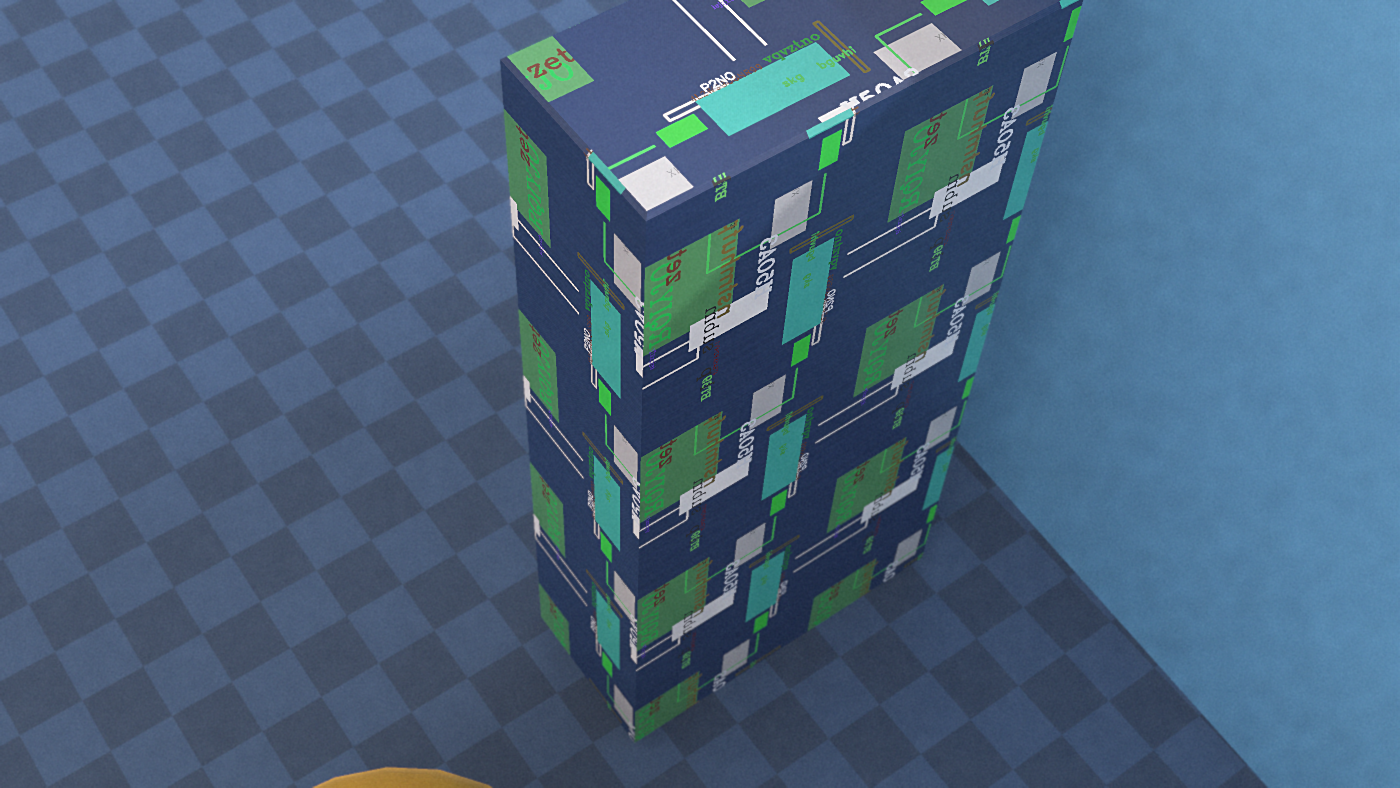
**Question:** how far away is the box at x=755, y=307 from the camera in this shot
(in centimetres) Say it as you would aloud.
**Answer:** twenty-eight centimetres

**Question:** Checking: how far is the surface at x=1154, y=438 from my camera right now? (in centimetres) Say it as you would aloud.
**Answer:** thirty-seven centimetres

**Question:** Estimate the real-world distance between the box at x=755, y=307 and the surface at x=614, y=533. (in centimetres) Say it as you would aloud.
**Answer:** seven centimetres

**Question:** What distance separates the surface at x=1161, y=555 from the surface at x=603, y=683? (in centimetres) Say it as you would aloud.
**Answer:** thirteen centimetres

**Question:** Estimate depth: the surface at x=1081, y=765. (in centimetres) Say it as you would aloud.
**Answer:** thirty-nine centimetres

